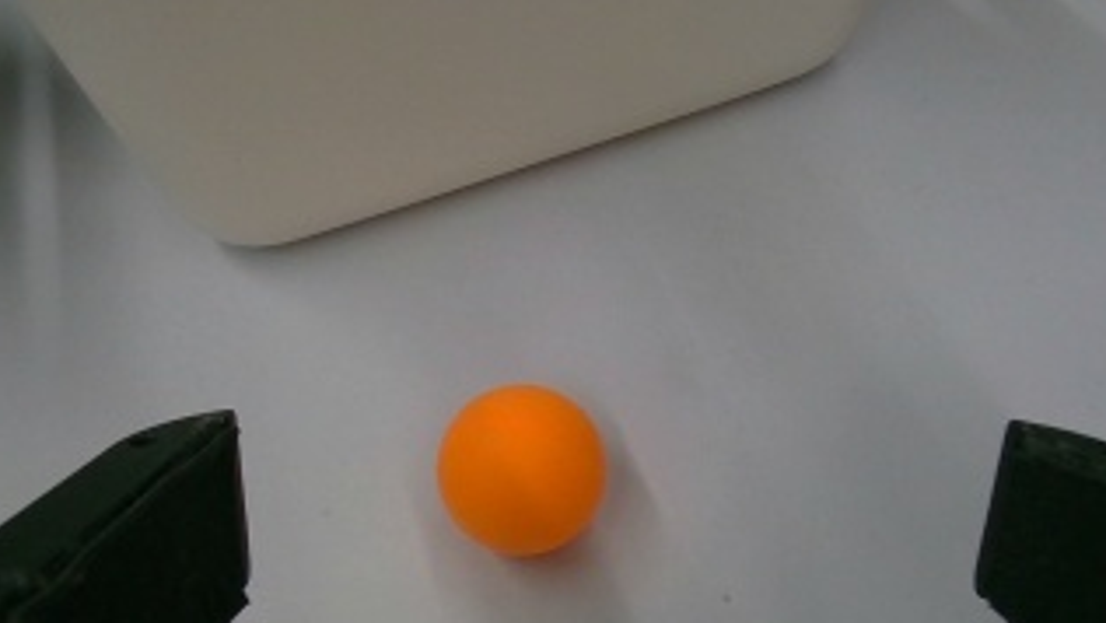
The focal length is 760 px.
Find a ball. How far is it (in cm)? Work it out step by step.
Position in the image: (519, 467)
Edge pixels: (521, 386), (521, 558)
Size in pixels = 558 − 386 = 172 px
True size ≈ 3.9 cm
Distance = focal length × true size ÷ size in pixels = 760 × 3.9 ÷ 172 = 17.2 cm
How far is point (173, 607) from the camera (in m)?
0.064
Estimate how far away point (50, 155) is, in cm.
27.7
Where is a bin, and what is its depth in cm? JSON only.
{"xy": [442, 64], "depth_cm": 20.4}
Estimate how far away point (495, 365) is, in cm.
22.1
